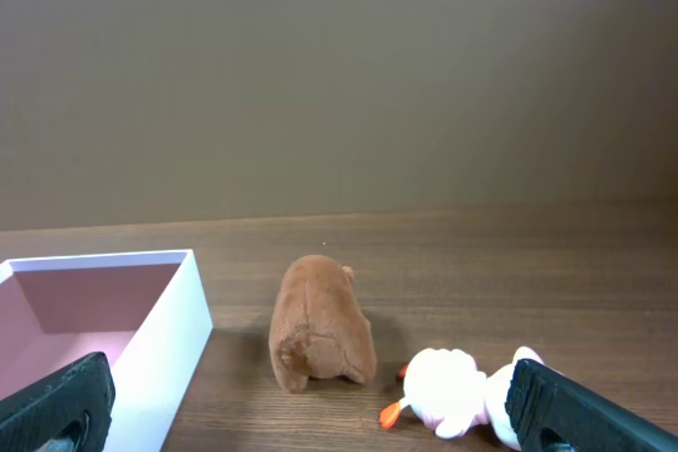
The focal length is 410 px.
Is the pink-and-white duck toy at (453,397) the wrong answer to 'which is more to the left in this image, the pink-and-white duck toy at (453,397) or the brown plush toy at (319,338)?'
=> yes
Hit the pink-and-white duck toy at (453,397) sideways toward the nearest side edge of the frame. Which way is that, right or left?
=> right
